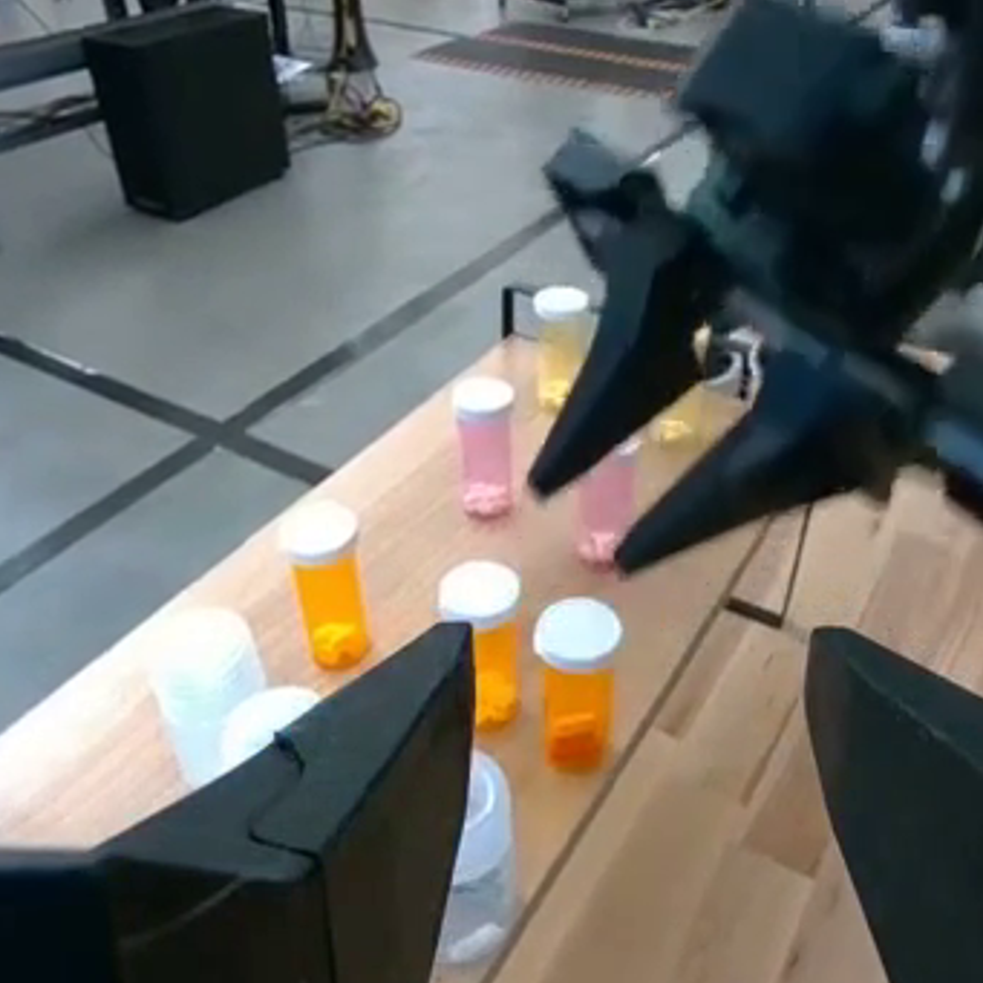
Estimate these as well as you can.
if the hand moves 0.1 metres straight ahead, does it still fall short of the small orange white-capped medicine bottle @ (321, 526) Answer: Yes.
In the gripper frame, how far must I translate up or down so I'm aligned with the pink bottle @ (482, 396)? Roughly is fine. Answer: For the arm to point straight at the pink bottle @ (482, 396), its up/down shift in the tool frame is 4 centimetres down.
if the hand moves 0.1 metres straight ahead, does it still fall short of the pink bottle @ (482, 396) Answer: Yes.
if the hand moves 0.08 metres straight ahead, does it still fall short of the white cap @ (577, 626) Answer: Yes.
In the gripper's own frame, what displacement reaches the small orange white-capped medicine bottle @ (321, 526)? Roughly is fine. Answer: You'd move 10 centimetres left, 6 centimetres down and 21 centimetres forward.
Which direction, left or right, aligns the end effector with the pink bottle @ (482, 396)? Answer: The pink bottle @ (482, 396)? left.
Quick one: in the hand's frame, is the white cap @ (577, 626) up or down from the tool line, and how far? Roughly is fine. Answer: The up/down offset of the white cap @ (577, 626) from the tool axis, in the gripper's own frame, is 8 centimetres down.
